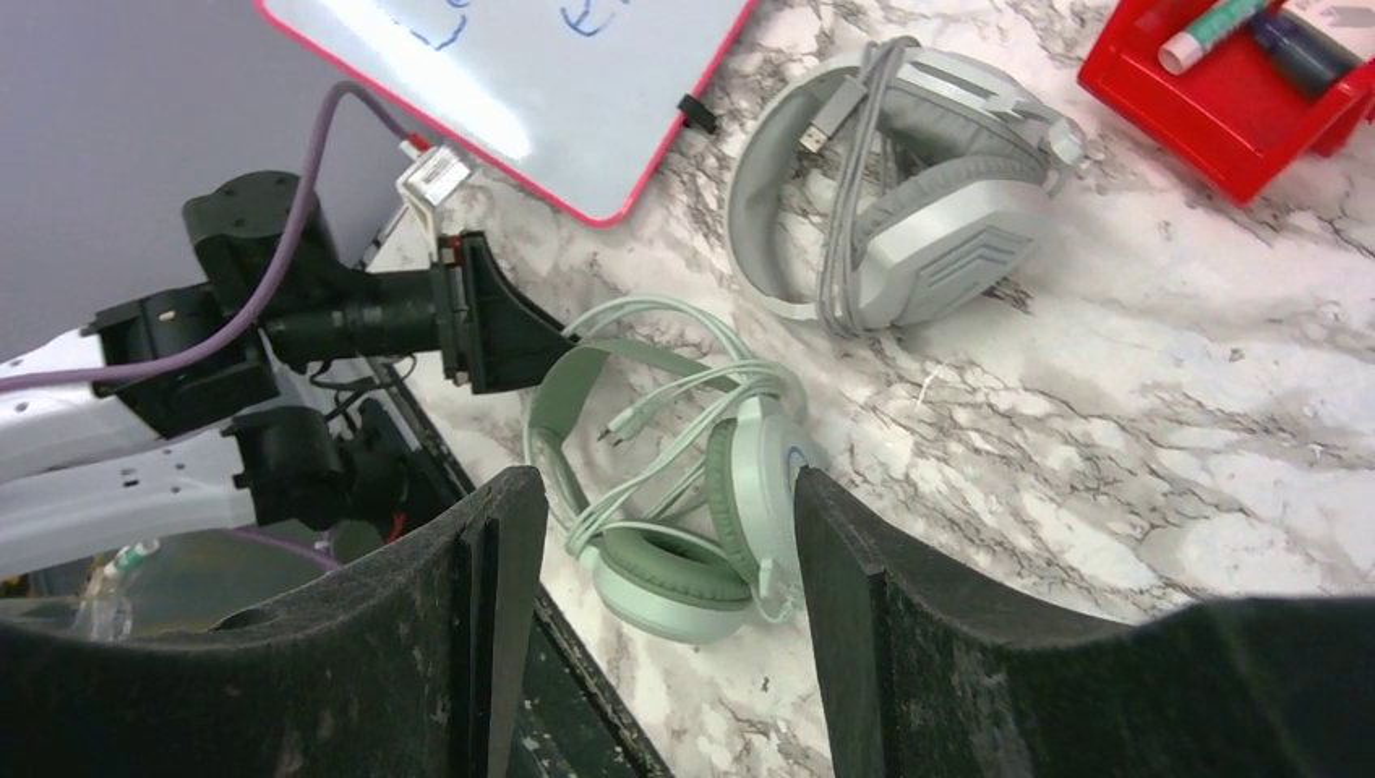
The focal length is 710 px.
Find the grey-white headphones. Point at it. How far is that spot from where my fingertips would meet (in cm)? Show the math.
Where the fingertips would meet: at (666, 482), depth ≈ 14.9 cm
Grey-white headphones: at (942, 235), depth ≈ 35.8 cm
Forward = object depth - fingertip depth = 35.8 - 14.9 = 20.9 cm
Right of the fingertips ≈ 13.4 cm
Down from the fingertips ≈ -9.9 cm
Distance = sqrt(forward^2 + right^2 + down^2) = sqrt(20.9^2 + 13.4^2 + (-9.9)^2) = 26.7 cm
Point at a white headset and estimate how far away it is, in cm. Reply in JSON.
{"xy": [680, 582], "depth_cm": 40.1}
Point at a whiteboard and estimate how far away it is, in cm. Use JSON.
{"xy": [552, 81], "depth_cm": 52.7}
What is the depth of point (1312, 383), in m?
0.351
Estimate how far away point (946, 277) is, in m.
0.378
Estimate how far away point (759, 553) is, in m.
0.386
